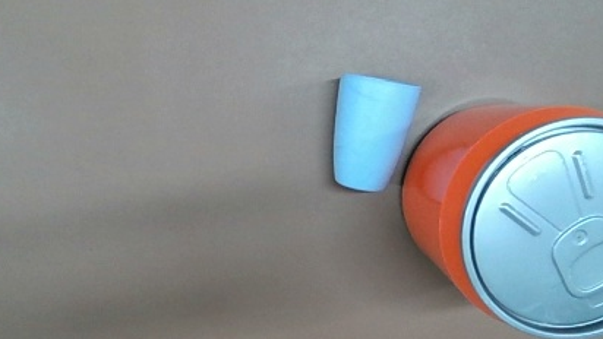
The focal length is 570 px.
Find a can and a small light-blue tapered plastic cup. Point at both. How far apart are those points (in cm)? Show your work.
Can: pixel (552, 211), depth ≈ 41.3 cm
Small light-blue tapered plastic cup: pixel (376, 108), depth ≈ 52.8 cm
Gap in the image plane ≈ 15.0 cm
Depth gap = 52.8 − 41.3 = 11.5 cm
Distance = √(gap in the image plane² + depth gap²) = √(15.0² + 11.5²) = 18.9 cm
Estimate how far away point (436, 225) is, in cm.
47.2
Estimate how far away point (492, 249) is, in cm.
42.1
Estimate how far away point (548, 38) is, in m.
0.56
